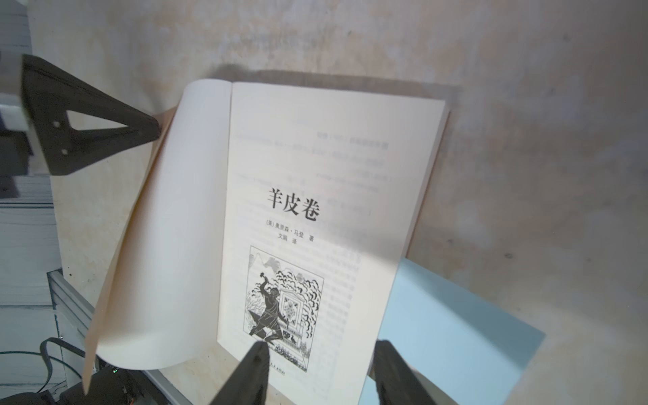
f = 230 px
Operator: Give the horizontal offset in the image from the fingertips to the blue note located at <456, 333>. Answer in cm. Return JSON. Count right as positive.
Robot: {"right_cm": 6.7}
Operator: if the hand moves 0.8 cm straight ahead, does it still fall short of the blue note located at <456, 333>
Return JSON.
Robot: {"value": true}
